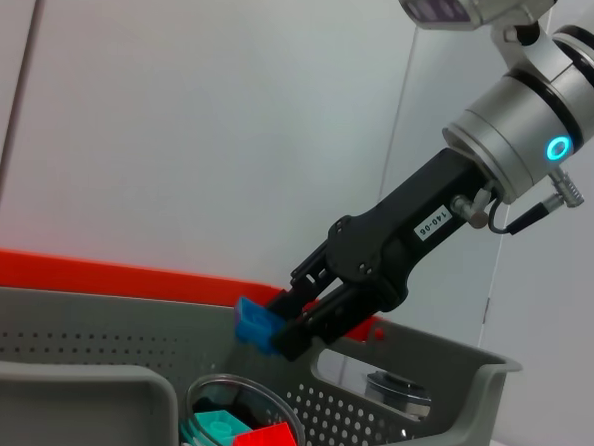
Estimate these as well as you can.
lens-to-surface at (123, 250) distance (cm) ... 46.4
the surface at (182, 27) z distance from camera (cm) ... 47.4
the surface at (129, 391) distance from the surface at (16, 282) (cm) ... 26.0
est. distance the surface at (404, 49) to the surface at (123, 250) (cm) ... 40.3
the surface at (67, 423) ↔ the surface at (351, 300) distance (cm) ... 21.5
closest to lens, the surface at (67, 423) or the surface at (16, 282) ... surface at (67, 423)
farther from viewpoint the surface at (129, 391) vs the surface at (351, 300) ... surface at (351, 300)
the surface at (404, 49) depth from viewpoint (cm) ... 69.1
